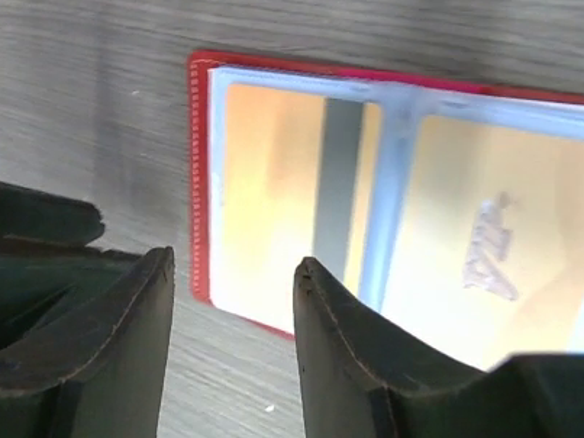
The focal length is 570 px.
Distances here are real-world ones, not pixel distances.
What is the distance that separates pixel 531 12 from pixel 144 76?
0.14m

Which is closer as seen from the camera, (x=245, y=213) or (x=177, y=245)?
(x=245, y=213)

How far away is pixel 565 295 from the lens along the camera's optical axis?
17.7cm

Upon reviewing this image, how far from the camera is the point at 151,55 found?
0.21 meters

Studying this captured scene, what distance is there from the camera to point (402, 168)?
0.18 m

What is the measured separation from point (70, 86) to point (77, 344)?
0.18 m

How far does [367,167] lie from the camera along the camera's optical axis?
183 mm

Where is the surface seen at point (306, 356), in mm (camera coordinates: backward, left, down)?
(-118, -3, 28)

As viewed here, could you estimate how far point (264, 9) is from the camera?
18.6 cm

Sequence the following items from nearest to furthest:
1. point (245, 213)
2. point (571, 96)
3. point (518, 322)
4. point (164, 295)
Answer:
point (164, 295)
point (571, 96)
point (518, 322)
point (245, 213)

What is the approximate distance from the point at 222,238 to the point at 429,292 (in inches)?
3.10

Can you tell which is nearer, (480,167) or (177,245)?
(480,167)

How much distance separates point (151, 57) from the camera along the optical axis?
213mm

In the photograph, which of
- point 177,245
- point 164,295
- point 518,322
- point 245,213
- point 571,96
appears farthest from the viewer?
point 177,245

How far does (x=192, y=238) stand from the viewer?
0.764 feet

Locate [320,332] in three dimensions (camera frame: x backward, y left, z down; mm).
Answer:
(-98, -5, 19)

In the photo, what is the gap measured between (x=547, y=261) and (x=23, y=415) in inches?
6.36

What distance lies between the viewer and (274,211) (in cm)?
20.3

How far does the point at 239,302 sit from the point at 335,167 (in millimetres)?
72

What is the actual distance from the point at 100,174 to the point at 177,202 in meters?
0.04

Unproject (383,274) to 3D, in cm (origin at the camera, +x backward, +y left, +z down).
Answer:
(-19.3, -3.0, 1.8)

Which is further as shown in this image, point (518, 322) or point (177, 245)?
point (177, 245)

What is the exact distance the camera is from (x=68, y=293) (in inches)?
7.22
